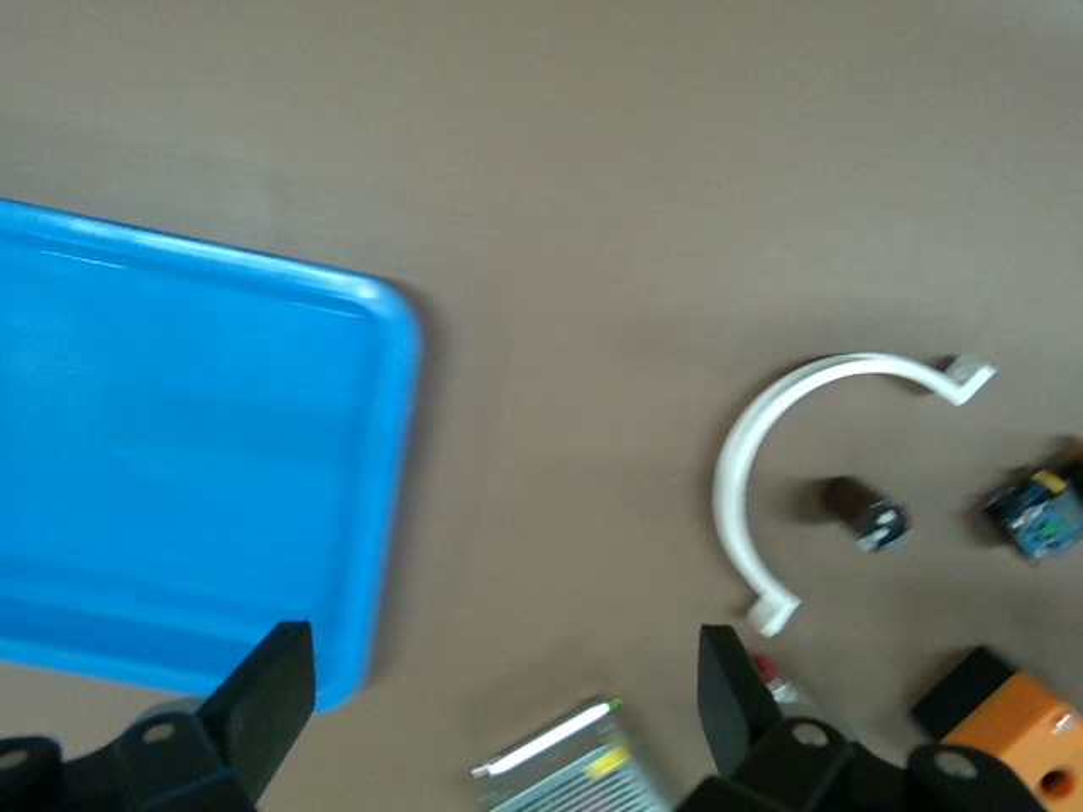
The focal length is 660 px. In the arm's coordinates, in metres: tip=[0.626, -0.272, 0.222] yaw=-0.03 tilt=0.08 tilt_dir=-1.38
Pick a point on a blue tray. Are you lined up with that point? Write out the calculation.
Blue tray: at (205, 398)
Where the gripper would land: (522, 452)
Offset right in the image ≈ -0.185 m
Offset up in the image ≈ 0.037 m
Image right, in the arm's axes = (cos(yaw), sin(yaw)) = (cos(-0.03), sin(-0.03)) = (1.000, -0.030)
Image up, in the arm's axes = (-sin(yaw), cos(yaw)) = (0.030, 1.000)
Move = offset right · image right + offset up · image up = -0.185 · (1.000, -0.030) + 0.037 · (0.030, 1.000) = (-0.184, 0.043) m
Goal = tip + move = (0.626, -0.272) + (-0.184, 0.043) = (0.442, -0.229) m
Distance to move = √((-0.184)² + 0.043²) = 0.189 m
Lined up (within 0.02 m)? 0.189 ≥ 0.02, so no
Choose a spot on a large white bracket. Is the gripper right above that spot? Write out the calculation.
Large white bracket: at (956, 384)
Where the gripper would land: (522, 452)
Offset right in the image ≈ 0.243 m
Offset up in the image ≈ 0.038 m
Image right, in the arm's axes = (cos(yaw), sin(yaw)) = (cos(-0.03), sin(-0.03)) = (1.000, -0.030)
Image up, in the arm's axes = (-sin(yaw), cos(yaw)) = (0.030, 1.000)
Move = offset right · image right + offset up · image up = 0.243 · (1.000, -0.030) + 0.038 · (0.030, 1.000) = (0.244, 0.031) m
Goal = tip + move = (0.626, -0.272) + (0.244, 0.031) = (0.870, -0.241) m
Distance to move = √(0.244² + 0.031²) = 0.246 m
Lined up (within 0.02 m)? 0.246 ≥ 0.02, so no
